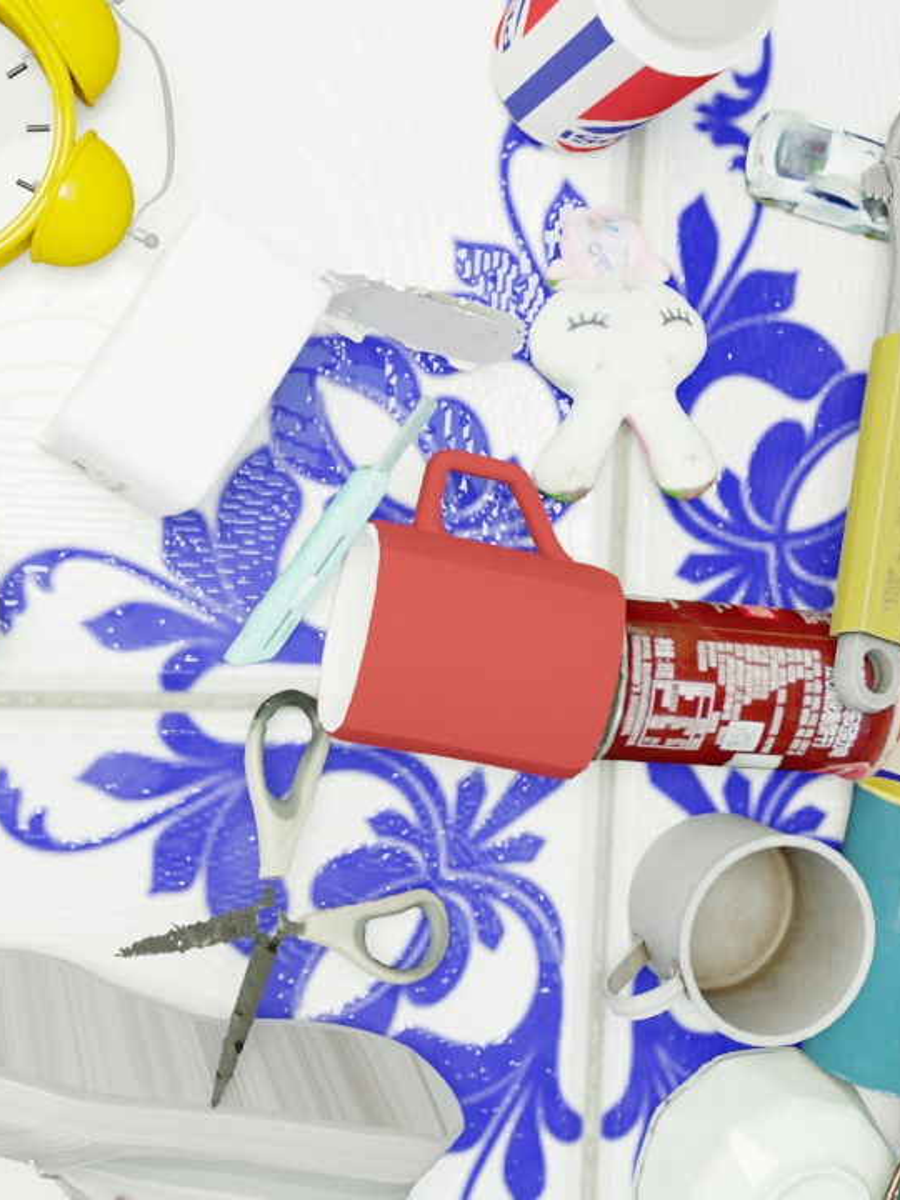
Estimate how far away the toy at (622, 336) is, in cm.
62.1
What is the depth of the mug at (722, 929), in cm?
62.9
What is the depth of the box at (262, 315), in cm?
55.8
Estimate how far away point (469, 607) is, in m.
0.548
